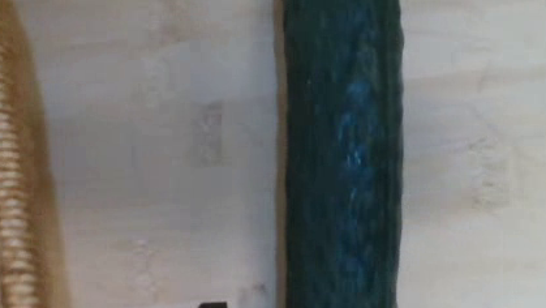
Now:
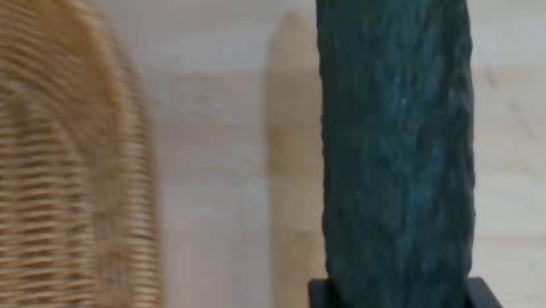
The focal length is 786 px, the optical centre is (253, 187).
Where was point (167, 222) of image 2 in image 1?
[50, 112]
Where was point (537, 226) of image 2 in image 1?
[476, 67]
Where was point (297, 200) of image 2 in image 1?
[200, 70]
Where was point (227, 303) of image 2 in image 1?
[129, 197]
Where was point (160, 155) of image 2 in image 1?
[35, 36]
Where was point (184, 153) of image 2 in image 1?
[62, 30]
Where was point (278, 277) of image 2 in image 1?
[185, 160]
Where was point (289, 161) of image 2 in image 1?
[187, 25]
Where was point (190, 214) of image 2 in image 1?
[77, 100]
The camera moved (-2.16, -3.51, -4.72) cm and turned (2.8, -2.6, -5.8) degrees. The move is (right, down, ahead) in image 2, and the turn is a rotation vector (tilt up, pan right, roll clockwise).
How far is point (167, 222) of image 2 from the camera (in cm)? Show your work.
In image 1: (50, 112)
Lens distortion: small
With the camera's turn undone = (50, 112) rotated by (-2.8, 2.6, 5.8) degrees = (95, 133)
Disparity in y = 133 − 222 = -89 px
Pixels from centre = 133 − 187 = -54 px
Depth = (focal length × move down − pixels from centre × move ahead) ÷ disparity = (786 × (-3.51) − (-54) × (-4.72)) ÷ (-89) = (-2758.86 − 254.88) ÷ (-89) = -3013.74 ÷ (-89) = 33.9 cm
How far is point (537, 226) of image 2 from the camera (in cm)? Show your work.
In image 1: (476, 67)
Lens distortion: small
With the camera's turn undone = (476, 67) rotated by (-2.8, 2.6, 5.8) degrees = (523, 130)
Disparity in y = 130 − 226 = -96 px
Pixels from centre = 130 − 187 = -57 px
Depth = (focal length × move down − pixels from centre × move ahead) ÷ disparity = (786 × (-3.51) − (-57) × (-4.72)) ÷ (-96) = (-2758.86 − 269.04) ÷ (-96) = -3027.9 ÷ (-96) = 31.5 cm
